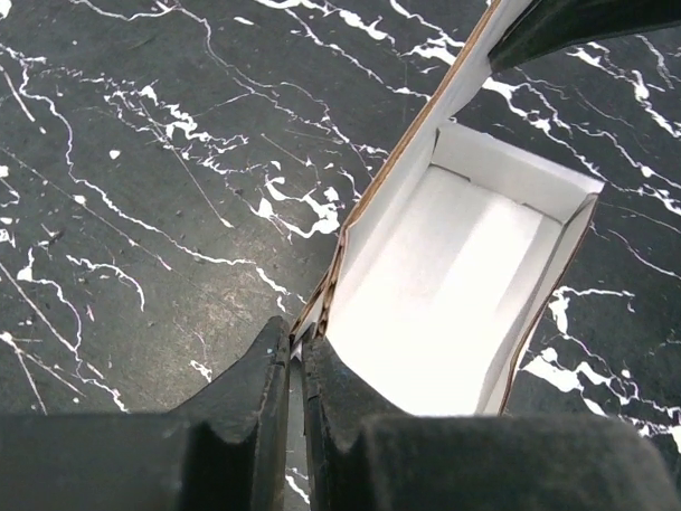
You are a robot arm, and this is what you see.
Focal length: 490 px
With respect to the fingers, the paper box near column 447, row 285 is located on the right.
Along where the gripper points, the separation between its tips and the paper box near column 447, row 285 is 2.3in.
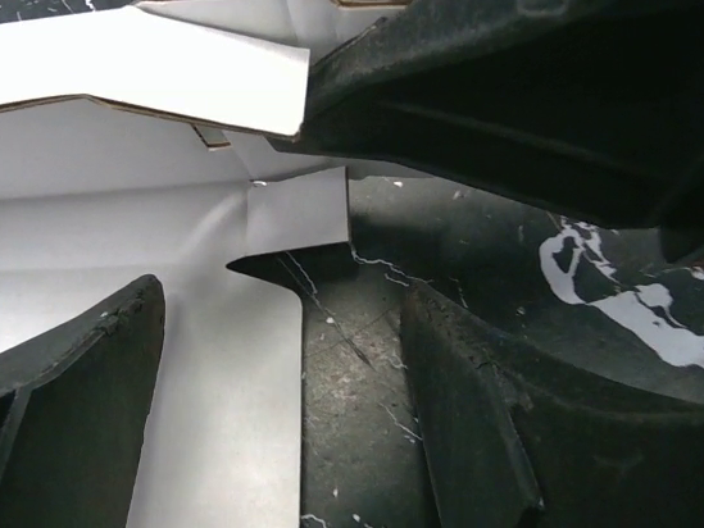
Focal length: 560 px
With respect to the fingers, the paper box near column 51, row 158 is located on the left.
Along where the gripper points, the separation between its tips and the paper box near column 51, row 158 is 1.3in.
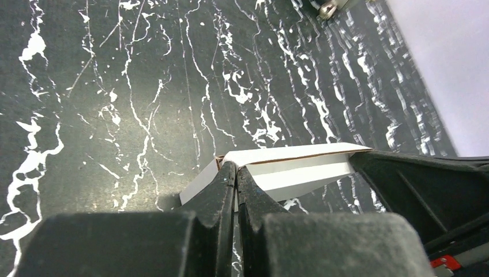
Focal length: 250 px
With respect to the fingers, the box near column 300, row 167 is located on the right.
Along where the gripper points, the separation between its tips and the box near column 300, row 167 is 0.7in.
